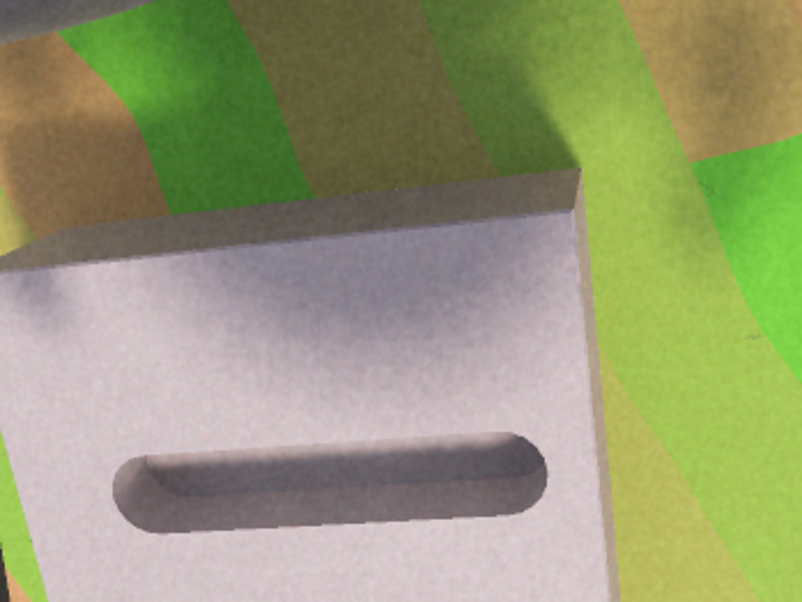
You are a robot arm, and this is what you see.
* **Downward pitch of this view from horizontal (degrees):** 71
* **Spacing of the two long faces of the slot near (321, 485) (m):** 0.015
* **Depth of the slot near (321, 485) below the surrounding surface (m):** 0.016
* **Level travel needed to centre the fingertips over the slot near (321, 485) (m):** 0.031
